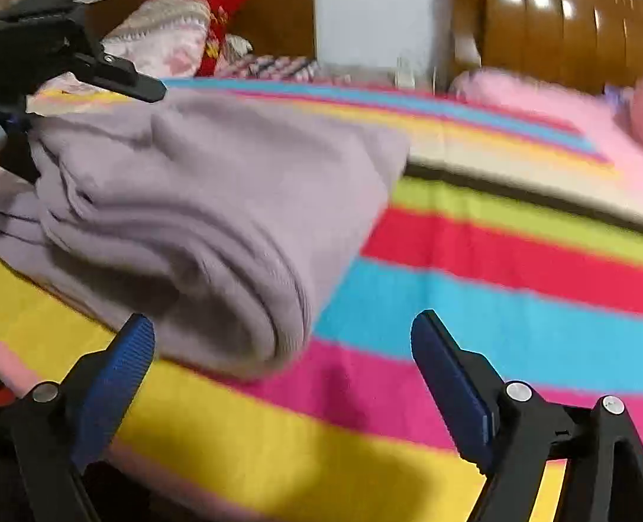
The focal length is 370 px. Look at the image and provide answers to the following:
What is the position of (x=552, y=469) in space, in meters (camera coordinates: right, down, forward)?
(0.112, 0.102, 0.127)

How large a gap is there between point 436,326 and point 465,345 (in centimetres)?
9.3

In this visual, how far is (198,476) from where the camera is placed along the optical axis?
128mm

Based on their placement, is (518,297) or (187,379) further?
(518,297)

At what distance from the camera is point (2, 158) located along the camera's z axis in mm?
158

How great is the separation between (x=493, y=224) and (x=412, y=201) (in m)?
0.068

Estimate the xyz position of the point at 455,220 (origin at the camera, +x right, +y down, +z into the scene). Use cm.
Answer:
(10.2, -2.9, 26.4)

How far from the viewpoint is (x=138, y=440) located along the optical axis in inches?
5.34

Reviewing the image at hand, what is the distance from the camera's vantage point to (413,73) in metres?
1.325

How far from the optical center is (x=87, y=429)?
0.062 metres

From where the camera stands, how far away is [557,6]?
3.196ft

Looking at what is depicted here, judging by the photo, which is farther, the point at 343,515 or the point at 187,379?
the point at 187,379

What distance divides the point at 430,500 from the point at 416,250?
157 mm

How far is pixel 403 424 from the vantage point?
0.150 m

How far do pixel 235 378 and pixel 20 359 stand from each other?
5.19 inches

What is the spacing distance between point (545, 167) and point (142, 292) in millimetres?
398

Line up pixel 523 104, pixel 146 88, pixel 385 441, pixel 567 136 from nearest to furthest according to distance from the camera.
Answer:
1. pixel 385 441
2. pixel 146 88
3. pixel 567 136
4. pixel 523 104

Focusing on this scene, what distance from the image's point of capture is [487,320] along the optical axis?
194 millimetres

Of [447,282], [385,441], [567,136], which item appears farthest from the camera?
[567,136]

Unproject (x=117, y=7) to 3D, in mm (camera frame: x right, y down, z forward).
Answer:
(-1100, -1376, 1404)

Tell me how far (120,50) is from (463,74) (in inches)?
55.42

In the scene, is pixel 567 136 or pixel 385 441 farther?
pixel 567 136

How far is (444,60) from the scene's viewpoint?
1.398 meters
